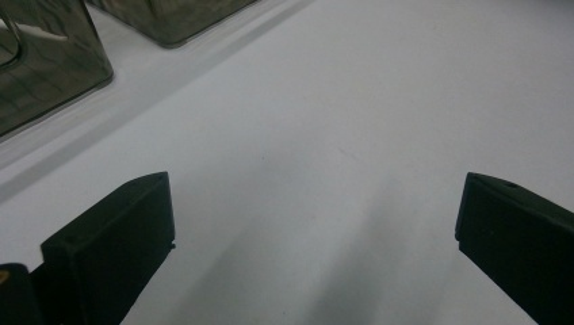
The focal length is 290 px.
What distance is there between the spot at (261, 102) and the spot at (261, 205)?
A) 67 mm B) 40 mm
A
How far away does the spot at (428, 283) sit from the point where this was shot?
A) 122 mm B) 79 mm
A
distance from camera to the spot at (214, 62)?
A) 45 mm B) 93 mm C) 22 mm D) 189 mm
D
